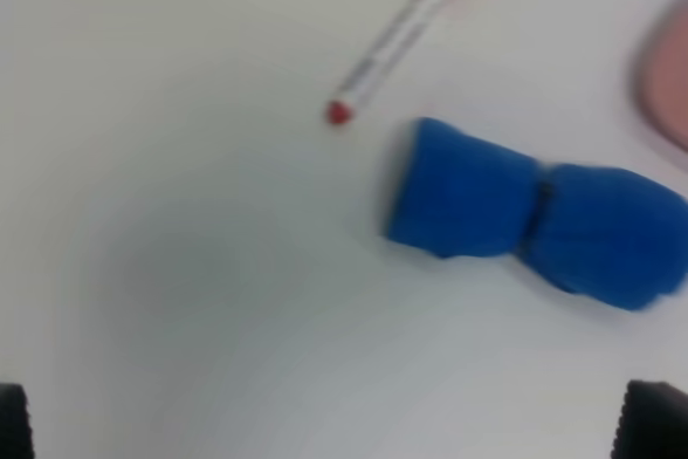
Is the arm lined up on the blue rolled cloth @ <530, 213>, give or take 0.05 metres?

no

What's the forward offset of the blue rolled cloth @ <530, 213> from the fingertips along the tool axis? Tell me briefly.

Approx. 0.245 metres.

